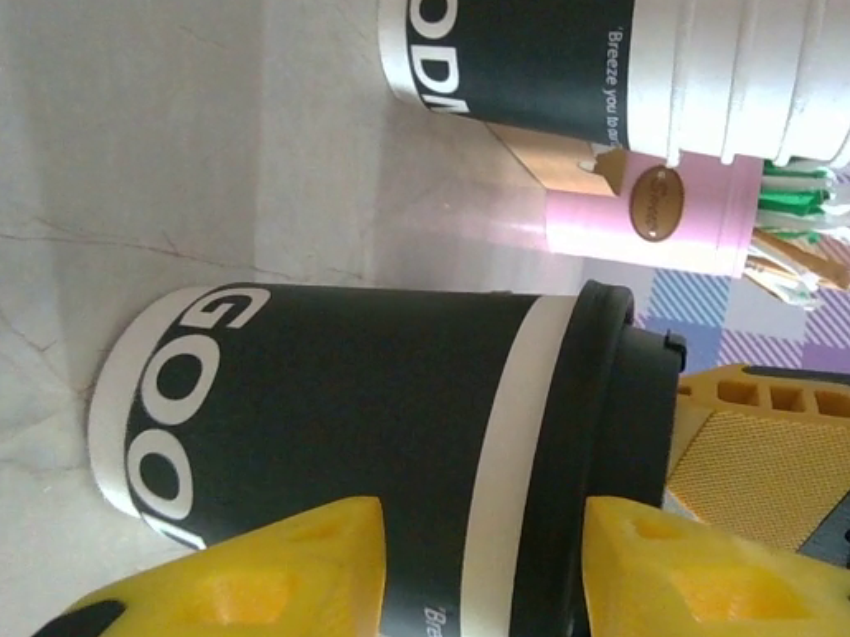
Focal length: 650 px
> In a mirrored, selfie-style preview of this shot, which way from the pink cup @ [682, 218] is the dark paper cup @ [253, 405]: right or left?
right
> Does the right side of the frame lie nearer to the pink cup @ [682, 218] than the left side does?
yes
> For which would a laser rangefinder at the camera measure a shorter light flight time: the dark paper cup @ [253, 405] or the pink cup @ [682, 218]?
the dark paper cup
